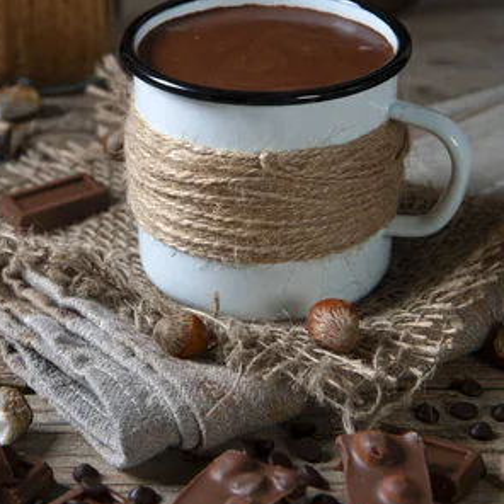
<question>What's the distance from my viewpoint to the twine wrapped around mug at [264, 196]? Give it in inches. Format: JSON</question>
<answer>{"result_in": 25.7}</answer>
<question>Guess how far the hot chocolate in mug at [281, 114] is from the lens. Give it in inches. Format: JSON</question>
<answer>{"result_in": 25.4}</answer>
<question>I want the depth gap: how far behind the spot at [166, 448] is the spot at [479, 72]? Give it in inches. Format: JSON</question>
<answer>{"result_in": 9.4}</answer>
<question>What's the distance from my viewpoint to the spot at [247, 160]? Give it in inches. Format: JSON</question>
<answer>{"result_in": 25.5}</answer>
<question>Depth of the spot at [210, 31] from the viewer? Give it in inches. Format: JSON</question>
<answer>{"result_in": 27.1}</answer>
